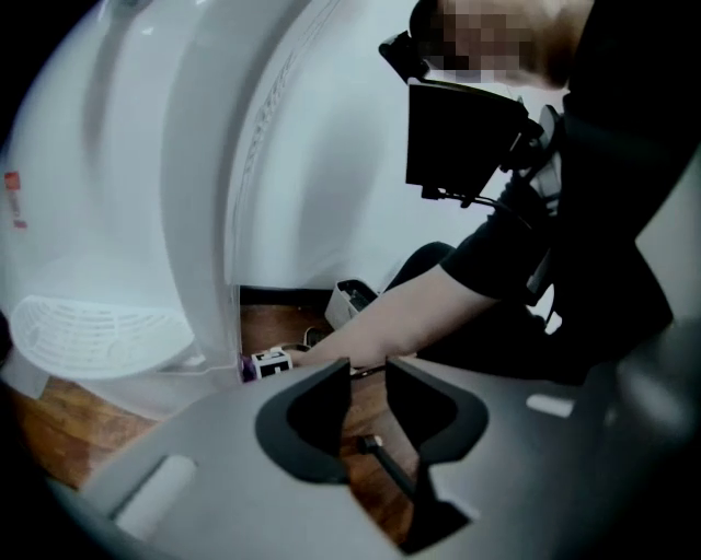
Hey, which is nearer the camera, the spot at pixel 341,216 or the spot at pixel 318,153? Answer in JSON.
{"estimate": "spot at pixel 318,153"}
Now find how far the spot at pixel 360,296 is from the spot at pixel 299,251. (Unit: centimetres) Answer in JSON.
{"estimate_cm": 32.3}
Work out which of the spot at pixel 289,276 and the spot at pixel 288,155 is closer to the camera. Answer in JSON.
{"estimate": "spot at pixel 288,155"}
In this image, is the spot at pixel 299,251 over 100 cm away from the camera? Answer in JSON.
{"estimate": false}
